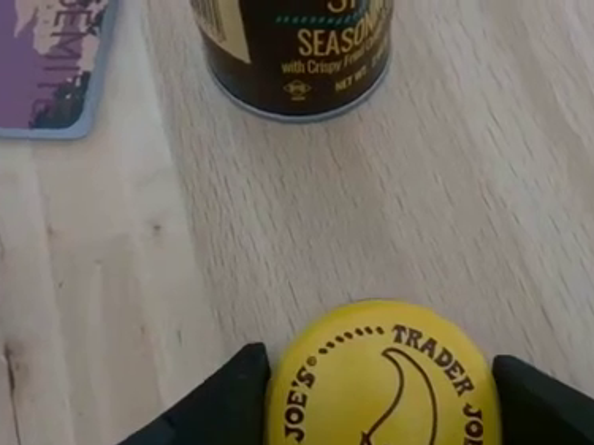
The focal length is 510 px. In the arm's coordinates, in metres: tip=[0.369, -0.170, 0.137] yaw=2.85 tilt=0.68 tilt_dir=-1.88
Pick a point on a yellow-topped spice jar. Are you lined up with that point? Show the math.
Yellow-topped spice jar: pixel (382, 418)
Going straight down, the gripper lands at: (383, 376)
Error right in the picture ≈ -0.002 m
Error up in the picture ≈ -0.009 m
Picture right, in the arm's axes = (cos(yaw), sin(yaw)) = (cos(2.85), sin(2.85)) = (-0.958, 0.287)
Picture up, in the arm's axes = (-sin(yaw), cos(yaw)) = (-0.287, -0.958)
Move = error right × picture right + error up × picture up = -0.002 × (-0.958, 0.287) + (-0.009) × (-0.287, -0.958) = (0.004, 0.008) m
New position = tip + move = (0.369, -0.170) + (0.004, 0.008) = (0.373, -0.162) m
Distance to move = √(0.004² + 0.008²) = 0.009 m
Lined up (within 0.02 m)? 0.009 < 0.02, so yes
